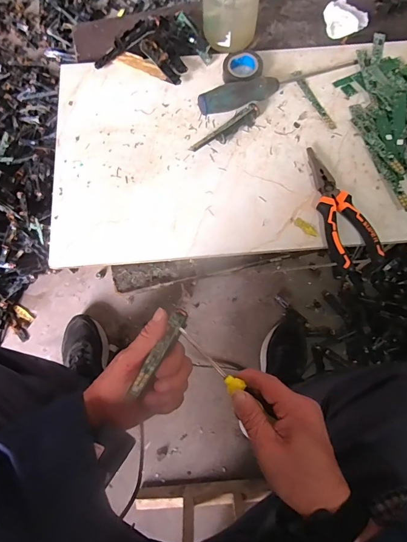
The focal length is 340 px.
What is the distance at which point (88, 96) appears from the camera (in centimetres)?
43.2

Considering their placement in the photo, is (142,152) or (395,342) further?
(395,342)

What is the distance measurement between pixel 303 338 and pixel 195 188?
476 mm

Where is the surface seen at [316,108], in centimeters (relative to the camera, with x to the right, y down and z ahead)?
(14.5, -20.8, 43.2)

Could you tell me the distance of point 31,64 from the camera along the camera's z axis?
94.4 cm

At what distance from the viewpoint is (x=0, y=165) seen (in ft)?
2.667

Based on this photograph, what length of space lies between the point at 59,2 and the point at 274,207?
107.3cm

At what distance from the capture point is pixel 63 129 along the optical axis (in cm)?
41.5

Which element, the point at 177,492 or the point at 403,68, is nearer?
the point at 403,68

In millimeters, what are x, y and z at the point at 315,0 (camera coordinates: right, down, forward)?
(164, -395, 490)

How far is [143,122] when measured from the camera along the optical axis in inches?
16.70

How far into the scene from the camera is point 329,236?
381 millimetres

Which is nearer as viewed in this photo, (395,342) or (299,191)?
(299,191)

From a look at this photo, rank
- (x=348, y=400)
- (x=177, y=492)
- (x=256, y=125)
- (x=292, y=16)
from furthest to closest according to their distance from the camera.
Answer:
1. (x=177, y=492)
2. (x=292, y=16)
3. (x=256, y=125)
4. (x=348, y=400)

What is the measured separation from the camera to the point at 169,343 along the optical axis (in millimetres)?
339

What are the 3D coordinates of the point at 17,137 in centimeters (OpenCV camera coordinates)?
(-46.8, -33.6, 85.5)

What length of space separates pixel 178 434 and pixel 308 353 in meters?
0.336

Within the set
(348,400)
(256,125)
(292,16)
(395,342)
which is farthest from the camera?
(395,342)

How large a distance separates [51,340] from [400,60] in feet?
2.708

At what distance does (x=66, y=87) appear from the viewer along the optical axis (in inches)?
16.98

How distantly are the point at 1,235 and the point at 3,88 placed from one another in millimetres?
435

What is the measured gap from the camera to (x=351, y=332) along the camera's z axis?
30.31 inches

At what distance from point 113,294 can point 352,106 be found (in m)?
0.614
